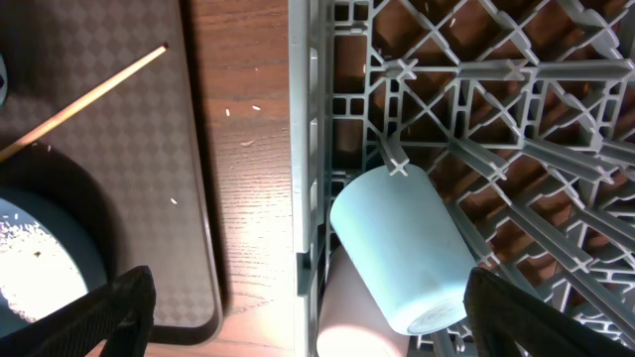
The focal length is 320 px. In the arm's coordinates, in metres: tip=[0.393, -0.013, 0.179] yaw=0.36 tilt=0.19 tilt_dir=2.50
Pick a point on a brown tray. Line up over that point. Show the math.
Brown tray: at (113, 165)
Where the gripper would land: (338, 162)
Error right in the picture: about -0.212 m
Error up in the picture: about -0.012 m
Picture right, in the arm's axes = (cos(yaw), sin(yaw)) = (cos(0.36), sin(0.36)) = (0.936, 0.352)
Picture up, in the arm's axes = (-sin(yaw), cos(yaw)) = (-0.352, 0.936)
Move = error right * picture right + error up * picture up = -0.212 * (0.936, 0.352) + (-0.012) * (-0.352, 0.936) = (-0.194, -0.086) m
Target = tip + move = (0.393, -0.013) + (-0.194, -0.086) = (0.199, -0.099) m
Distance to move = sqrt((-0.194)^2 + (-0.086)^2) = 0.212 m
Lined up already (within 0.02 m)? 0.212 >= 0.02, so no
